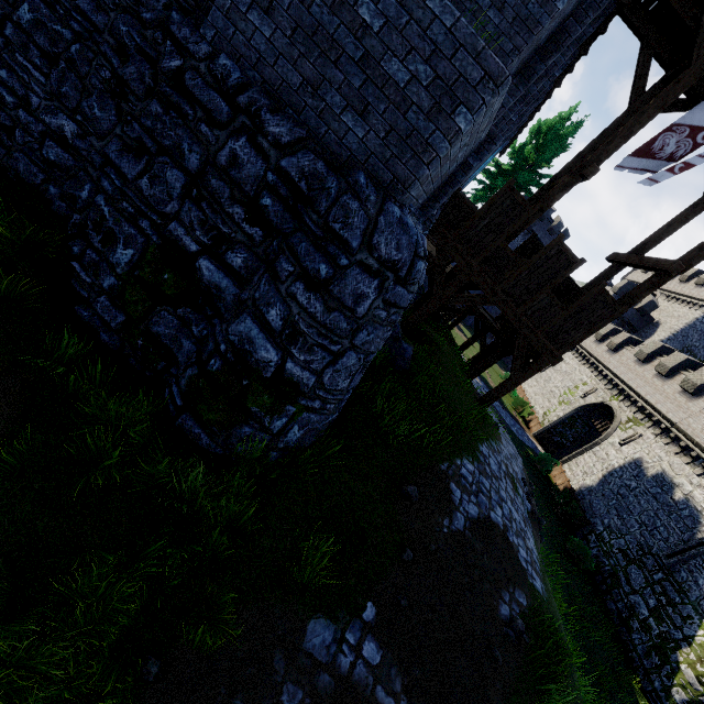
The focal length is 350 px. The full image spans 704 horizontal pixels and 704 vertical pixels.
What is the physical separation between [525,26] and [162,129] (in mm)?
7804

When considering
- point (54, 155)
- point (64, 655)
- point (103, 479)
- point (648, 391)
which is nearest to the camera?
point (64, 655)

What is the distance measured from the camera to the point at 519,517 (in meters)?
8.95

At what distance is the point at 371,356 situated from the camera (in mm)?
5660

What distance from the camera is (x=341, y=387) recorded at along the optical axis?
18.2ft

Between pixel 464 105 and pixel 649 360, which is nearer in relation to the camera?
pixel 464 105

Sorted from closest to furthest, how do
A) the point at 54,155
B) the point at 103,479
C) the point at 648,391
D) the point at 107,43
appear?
the point at 103,479 → the point at 107,43 → the point at 54,155 → the point at 648,391

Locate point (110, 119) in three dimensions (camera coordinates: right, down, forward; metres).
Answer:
(-3.49, -3.36, 5.09)

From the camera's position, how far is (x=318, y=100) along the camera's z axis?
4684 mm

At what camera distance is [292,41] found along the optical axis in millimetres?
4539

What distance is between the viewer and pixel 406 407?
8352 mm

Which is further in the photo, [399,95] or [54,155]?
[54,155]

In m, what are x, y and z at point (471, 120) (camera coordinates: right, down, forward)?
(1.50, -2.91, 4.43)

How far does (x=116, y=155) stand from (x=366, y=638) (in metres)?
7.78

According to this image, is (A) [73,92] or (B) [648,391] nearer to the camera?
(A) [73,92]

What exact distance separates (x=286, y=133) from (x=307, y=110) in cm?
42

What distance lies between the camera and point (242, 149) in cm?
481

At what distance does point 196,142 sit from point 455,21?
11.8 ft

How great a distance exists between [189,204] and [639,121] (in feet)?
36.2

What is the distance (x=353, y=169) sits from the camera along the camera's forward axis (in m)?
4.84

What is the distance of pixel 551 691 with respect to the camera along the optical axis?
5.55 meters

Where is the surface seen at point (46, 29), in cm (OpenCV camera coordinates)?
(-429, -454, 495)

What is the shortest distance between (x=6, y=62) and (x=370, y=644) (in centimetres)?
978
